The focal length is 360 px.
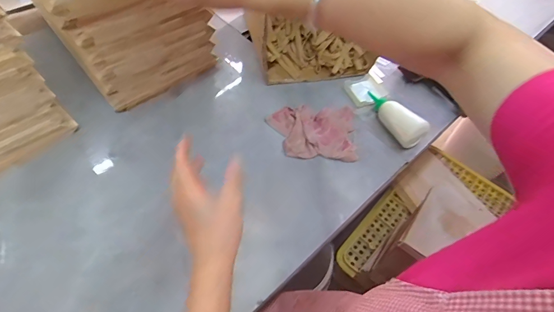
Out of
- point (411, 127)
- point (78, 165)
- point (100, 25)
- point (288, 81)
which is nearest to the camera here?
point (100, 25)

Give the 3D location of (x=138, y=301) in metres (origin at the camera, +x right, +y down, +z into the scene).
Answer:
(-0.202, 0.212, 0.518)

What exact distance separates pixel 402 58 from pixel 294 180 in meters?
0.332

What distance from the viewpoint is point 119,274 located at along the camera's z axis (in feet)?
1.761

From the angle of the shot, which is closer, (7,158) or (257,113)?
(7,158)

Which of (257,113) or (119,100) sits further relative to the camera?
(257,113)

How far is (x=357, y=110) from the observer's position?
77.6cm

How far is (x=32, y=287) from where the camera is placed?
50.4 centimetres

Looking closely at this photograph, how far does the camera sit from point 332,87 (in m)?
0.789

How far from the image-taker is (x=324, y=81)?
796mm

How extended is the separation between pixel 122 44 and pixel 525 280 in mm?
643

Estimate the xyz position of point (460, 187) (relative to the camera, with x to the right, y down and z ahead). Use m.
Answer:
(0.578, 0.098, 1.119)

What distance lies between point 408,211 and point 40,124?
3.132 feet

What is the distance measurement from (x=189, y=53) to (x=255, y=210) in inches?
14.61

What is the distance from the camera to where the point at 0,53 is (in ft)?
1.666

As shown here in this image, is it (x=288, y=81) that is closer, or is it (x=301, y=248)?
(x=301, y=248)

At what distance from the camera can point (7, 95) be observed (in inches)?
21.48

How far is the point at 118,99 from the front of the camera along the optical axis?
0.682 m

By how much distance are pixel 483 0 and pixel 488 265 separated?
1353 millimetres

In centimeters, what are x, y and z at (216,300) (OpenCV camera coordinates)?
(-6.2, 14.9, 36.7)

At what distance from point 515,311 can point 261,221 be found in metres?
0.435

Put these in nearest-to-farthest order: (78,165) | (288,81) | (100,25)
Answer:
(100,25), (78,165), (288,81)

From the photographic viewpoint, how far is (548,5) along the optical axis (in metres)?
1.232
